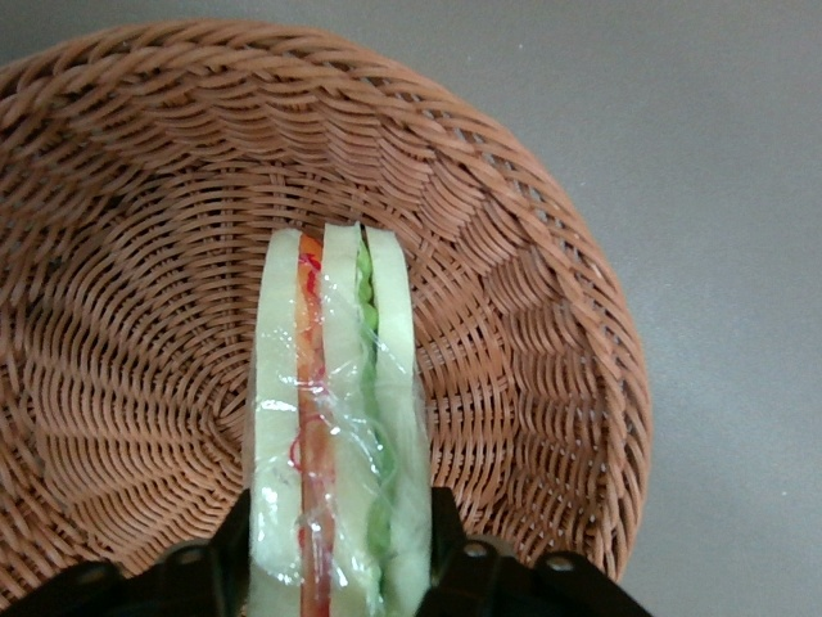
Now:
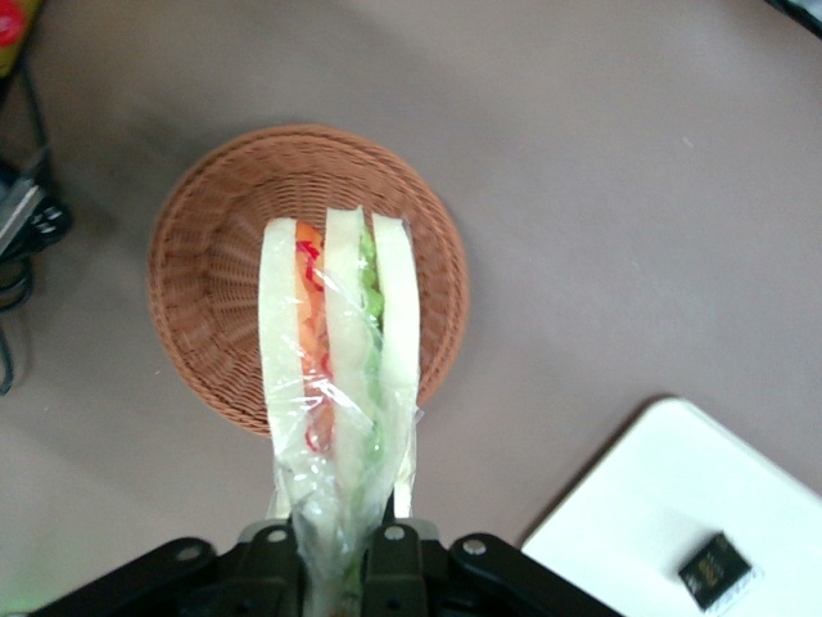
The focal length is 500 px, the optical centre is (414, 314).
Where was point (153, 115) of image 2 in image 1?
out of view
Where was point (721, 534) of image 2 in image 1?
out of view
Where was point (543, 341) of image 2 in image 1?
[725, 573]
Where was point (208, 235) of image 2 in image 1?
[28, 275]
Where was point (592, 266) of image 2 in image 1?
out of view
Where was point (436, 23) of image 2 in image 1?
out of view
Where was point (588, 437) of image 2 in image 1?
out of view
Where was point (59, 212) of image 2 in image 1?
out of view
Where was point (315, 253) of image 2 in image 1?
moved
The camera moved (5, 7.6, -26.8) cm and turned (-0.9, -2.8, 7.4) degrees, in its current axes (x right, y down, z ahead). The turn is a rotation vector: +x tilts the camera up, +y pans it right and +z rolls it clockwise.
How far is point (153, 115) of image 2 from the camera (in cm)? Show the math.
Same point in image 1: out of view, so can't triangulate
Depth by eye ≈ 46.9 cm
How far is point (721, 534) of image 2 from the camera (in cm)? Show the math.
Same point in image 1: out of view, so can't triangulate
Depth by eye ≈ 55.5 cm
